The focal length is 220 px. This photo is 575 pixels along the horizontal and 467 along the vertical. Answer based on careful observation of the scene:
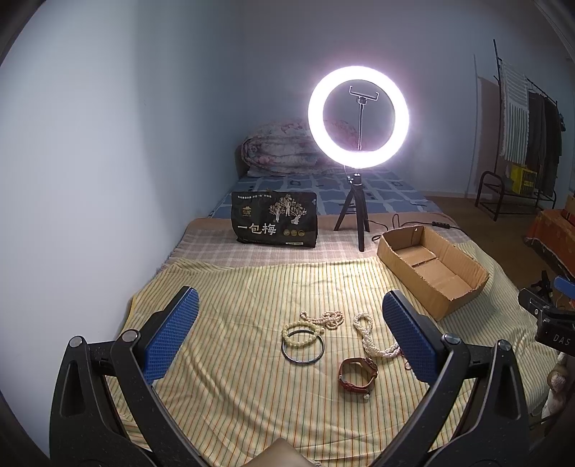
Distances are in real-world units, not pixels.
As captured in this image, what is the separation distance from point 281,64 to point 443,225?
1.551 meters

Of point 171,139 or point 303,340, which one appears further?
point 171,139

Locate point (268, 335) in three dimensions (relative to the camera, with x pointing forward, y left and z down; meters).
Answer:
(0.354, 0.035, 0.189)

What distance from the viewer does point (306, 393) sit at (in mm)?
256

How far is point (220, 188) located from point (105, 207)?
0.720m

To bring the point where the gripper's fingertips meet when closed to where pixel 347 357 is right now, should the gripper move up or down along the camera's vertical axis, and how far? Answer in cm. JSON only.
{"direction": "down", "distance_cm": 17.4}

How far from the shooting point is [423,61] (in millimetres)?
1222

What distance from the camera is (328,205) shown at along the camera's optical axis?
894mm

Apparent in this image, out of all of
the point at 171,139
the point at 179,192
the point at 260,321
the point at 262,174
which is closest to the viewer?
the point at 260,321

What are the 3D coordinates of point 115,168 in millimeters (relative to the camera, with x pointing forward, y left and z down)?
(355, 371, -126)

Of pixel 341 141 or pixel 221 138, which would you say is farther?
pixel 221 138

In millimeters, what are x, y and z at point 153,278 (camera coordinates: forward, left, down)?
(494, 355, 134)

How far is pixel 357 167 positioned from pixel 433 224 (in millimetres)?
388

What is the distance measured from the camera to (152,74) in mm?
414

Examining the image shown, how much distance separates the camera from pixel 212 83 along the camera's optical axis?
834 mm

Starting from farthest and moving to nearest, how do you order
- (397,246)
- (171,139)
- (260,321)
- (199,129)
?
(199,129) → (171,139) → (397,246) → (260,321)

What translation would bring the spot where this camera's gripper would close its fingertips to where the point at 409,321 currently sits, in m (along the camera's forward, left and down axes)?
(-0.053, -0.051, 0.005)

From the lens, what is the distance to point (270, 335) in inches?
13.94

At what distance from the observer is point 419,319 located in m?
0.076

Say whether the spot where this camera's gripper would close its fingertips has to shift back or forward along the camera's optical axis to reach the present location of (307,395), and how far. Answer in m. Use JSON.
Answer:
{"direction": "forward", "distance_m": 0.123}

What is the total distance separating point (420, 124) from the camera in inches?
60.24

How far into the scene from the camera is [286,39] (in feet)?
4.082

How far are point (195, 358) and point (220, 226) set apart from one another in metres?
0.479

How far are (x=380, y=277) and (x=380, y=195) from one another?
0.619 meters

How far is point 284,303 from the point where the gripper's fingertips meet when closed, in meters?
0.315

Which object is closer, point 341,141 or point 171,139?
point 341,141

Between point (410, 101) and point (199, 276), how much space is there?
6.417 feet
